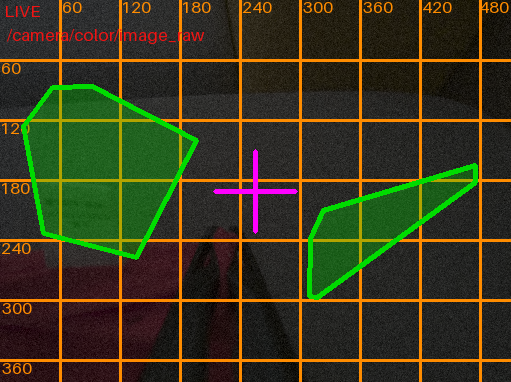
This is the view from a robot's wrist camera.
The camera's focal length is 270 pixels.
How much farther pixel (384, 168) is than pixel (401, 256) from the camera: 2.2 inches.
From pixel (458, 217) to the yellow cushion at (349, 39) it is 11.0 inches.
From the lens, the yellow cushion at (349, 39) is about 15.1 inches away.
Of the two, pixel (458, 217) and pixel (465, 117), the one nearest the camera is pixel (458, 217).
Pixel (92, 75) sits 15.3 inches from the camera.
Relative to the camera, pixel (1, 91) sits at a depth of 14.1 inches.
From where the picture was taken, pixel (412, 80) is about 17.9 inches away.
